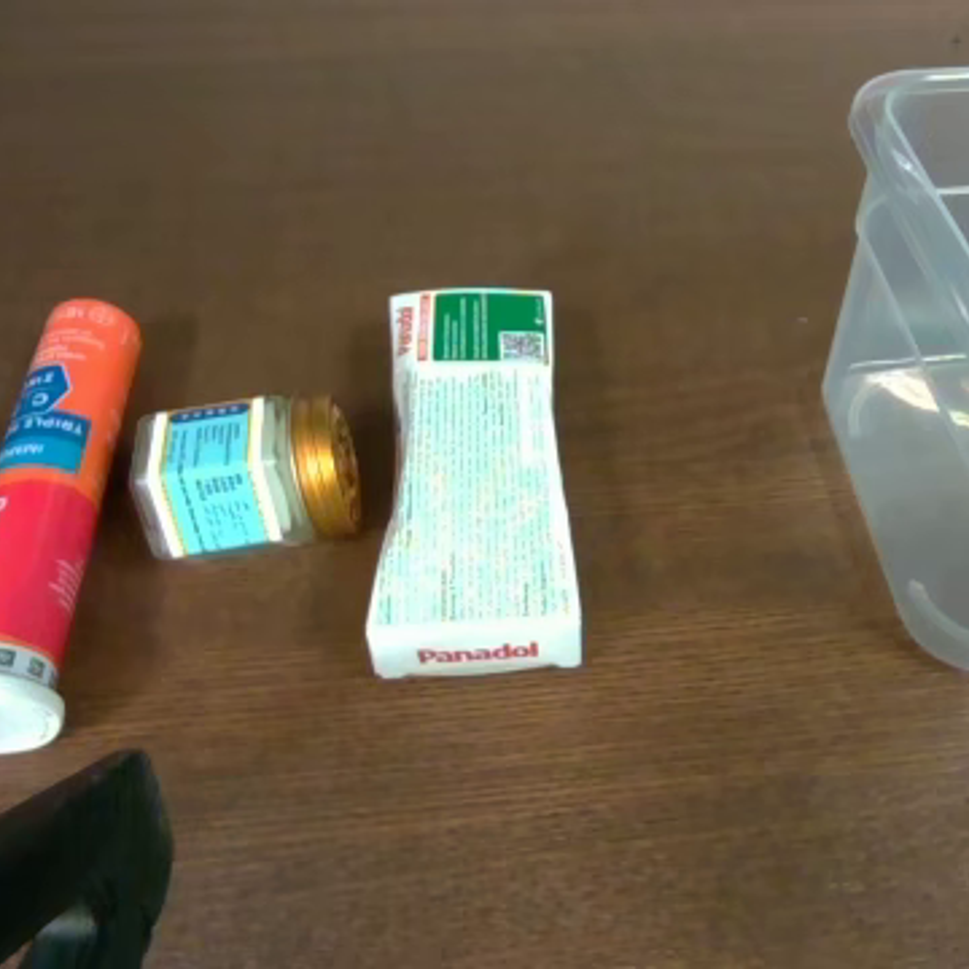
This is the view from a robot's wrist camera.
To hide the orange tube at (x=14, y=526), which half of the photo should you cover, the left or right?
left
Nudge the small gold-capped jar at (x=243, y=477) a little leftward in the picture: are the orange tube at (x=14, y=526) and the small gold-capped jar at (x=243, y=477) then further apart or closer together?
closer together
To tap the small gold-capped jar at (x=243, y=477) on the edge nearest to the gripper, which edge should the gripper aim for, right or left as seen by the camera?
right
